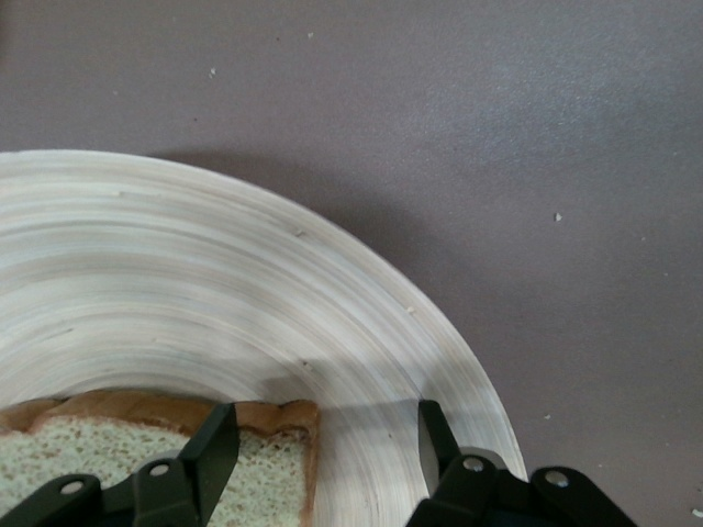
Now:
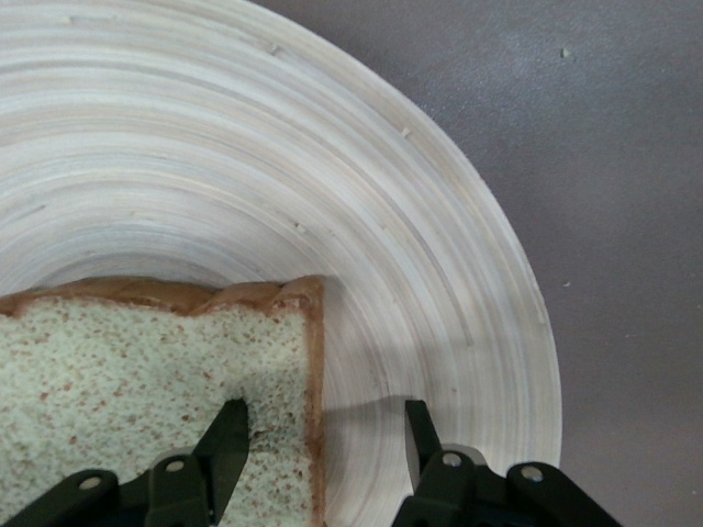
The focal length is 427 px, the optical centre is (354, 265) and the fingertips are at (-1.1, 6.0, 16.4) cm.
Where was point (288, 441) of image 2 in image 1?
out of view
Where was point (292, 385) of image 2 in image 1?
[288, 506]
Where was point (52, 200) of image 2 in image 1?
[79, 324]
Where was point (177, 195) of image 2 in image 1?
[196, 329]
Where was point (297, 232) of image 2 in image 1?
[304, 369]
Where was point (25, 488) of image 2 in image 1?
out of view
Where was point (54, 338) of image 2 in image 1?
[64, 454]
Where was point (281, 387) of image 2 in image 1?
[277, 506]
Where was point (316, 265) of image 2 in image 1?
[320, 397]
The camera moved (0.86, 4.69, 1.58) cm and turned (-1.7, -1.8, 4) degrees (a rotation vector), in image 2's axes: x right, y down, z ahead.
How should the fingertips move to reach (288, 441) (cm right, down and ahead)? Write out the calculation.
Same point in image 1: out of view, so can't triangulate
Depth by eye ≈ 15.3 cm
Right of the camera = (x - centre x) * depth / focal length = (288 - 354) * 15.3 / 427 = -2.4 cm
Down from the camera = (y - centre y) * depth / focal length = (441 - 265) * 15.3 / 427 = 6.3 cm
Offset = (right, down, depth) - fingertips = (-2.4, 6.3, 15.3) - (-1.1, 6.0, 16.4) = (-1.3, 0.3, -1.1) cm
Is that point where the fingertips would close? yes
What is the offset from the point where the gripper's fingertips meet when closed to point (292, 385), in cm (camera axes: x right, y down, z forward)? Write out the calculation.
Same point in image 1: (288, 506)
Lens distortion: small
With the camera's turn undone = (288, 506) rotated by (1.7, 1.8, -4) degrees = (319, 492)
Parallax in y = 492 - 385 = 107 px
Pixels from centre = 492 - 265 = 227 px
Depth = (focal length * move down - pixels from centre * move ahead) / parallax = (427 * 4.69 - 227 * 1.58) / 107 = (2002.63 - 358.66) / 107 = 1643.97 / 107 = 15.4 cm
Right of the camera = (x - centre x) * depth / focal length = (292 - 354) * 15.4 / 427 = -2.2 cm
Down from the camera = (y - centre y) * depth / focal length = (385 - 265) * 15.4 / 427 = 4.3 cm
Offset = (right, down, depth) - fingertips = (-2.2, 4.3, 15.4) - (-1.1, 6.0, 16.4) = (-1.1, -1.7, -1.0) cm
Is that point where the fingertips would close? maybe
